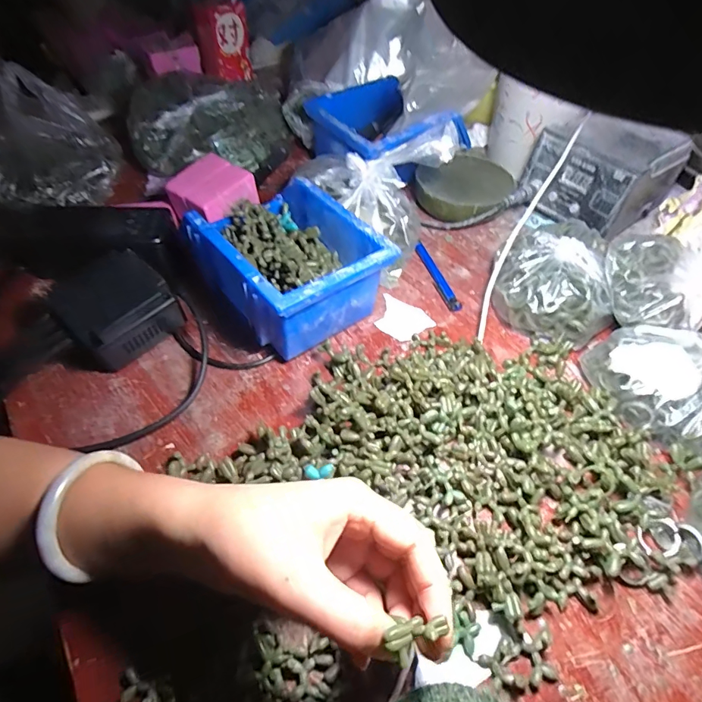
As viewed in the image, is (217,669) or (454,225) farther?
(454,225)

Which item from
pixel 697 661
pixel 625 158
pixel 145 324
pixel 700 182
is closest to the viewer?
pixel 697 661

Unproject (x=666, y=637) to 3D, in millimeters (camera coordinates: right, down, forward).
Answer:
(191, 173, 263)

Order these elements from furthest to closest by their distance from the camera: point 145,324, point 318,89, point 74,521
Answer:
point 318,89, point 145,324, point 74,521

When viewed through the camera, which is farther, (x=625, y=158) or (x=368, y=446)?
(x=625, y=158)

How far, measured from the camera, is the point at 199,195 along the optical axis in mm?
434

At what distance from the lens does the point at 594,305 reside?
14.47 inches

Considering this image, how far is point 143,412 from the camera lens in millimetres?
344

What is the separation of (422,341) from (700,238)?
0.248 m

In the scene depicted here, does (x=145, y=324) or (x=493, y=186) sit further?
(x=493, y=186)

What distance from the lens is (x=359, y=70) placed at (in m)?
0.571

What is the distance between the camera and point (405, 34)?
539mm

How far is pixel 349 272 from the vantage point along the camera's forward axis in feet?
1.100

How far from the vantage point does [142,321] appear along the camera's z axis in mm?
354

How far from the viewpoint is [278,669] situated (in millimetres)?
241

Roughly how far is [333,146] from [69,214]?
0.953ft

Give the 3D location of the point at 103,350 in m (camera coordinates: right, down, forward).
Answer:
(-0.196, 0.000, 0.344)

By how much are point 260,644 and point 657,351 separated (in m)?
0.340

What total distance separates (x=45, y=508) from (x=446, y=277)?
1.255 feet

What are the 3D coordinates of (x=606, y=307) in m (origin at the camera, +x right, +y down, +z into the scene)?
(0.222, -0.038, 0.377)

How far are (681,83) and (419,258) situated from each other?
14.03 inches

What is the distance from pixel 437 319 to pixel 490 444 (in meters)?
0.135

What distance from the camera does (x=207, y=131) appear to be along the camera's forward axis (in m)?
0.521
